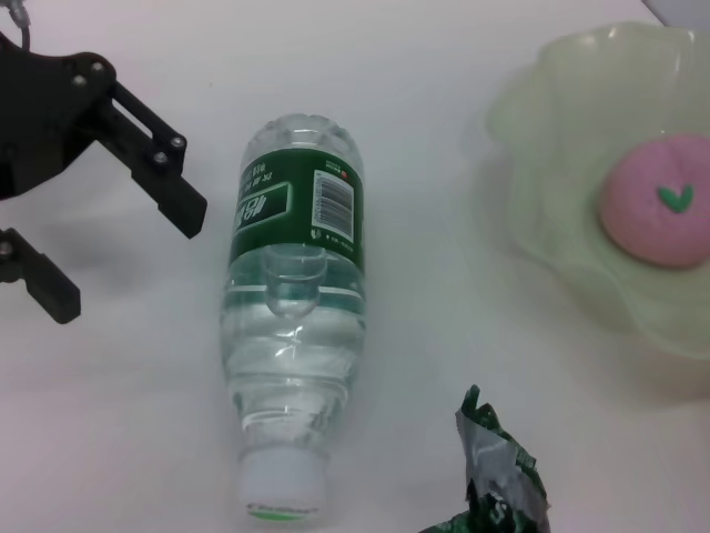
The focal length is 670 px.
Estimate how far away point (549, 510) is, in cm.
27.3
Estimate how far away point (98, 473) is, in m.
0.268
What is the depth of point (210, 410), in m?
0.287
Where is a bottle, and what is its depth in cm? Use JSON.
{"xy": [294, 355], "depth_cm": 25.0}
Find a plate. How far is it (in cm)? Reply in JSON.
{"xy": [577, 200], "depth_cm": 36.2}
